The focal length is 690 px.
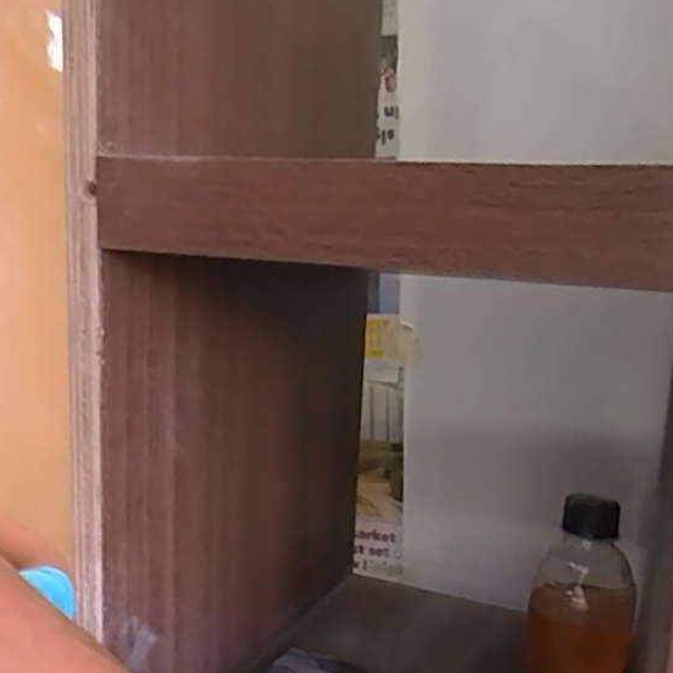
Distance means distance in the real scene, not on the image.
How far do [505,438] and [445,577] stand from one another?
15.7 centimetres

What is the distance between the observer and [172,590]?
400 mm

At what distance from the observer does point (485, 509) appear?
675 millimetres

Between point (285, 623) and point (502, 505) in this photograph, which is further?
point (502, 505)

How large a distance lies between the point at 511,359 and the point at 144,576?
1.299 feet

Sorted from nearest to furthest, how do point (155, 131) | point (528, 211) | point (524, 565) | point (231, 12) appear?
point (528, 211)
point (155, 131)
point (231, 12)
point (524, 565)

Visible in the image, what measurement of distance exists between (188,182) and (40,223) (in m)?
1.196

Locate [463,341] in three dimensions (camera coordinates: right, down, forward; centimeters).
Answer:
(12.3, 0.6, 66.0)

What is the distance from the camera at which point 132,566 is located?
14.56 inches

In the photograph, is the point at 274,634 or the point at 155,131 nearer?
the point at 155,131

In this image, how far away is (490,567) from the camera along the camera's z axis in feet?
2.178

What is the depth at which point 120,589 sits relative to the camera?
360 millimetres

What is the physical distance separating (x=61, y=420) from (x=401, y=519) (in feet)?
2.971

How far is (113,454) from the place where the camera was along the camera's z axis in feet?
1.162

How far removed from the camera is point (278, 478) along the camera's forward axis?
20.22 inches

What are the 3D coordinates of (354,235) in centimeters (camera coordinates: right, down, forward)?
(0.8, -3.9, 28.2)

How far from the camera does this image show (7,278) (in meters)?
1.380

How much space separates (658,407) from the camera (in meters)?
0.591

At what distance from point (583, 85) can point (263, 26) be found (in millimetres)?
307

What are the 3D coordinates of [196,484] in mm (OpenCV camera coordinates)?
(-83, 89, 416)

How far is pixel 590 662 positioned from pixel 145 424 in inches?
11.24

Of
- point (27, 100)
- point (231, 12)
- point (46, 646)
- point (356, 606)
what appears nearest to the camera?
point (46, 646)

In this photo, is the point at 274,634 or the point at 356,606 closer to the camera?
the point at 274,634
